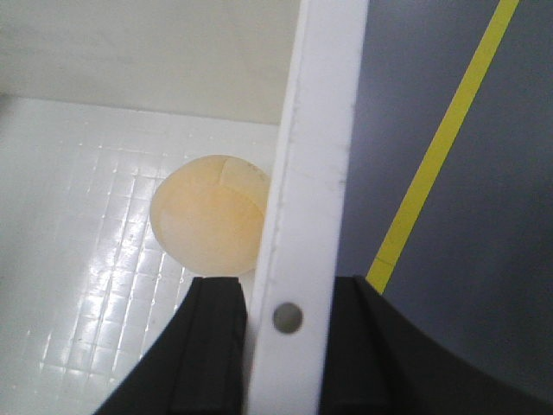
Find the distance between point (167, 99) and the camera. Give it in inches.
12.9 in
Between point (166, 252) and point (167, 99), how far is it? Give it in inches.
4.7 in
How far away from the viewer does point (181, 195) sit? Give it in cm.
27.2 cm
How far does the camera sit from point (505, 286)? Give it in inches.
39.0 in
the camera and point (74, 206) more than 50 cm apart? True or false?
false
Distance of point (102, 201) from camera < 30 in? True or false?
true
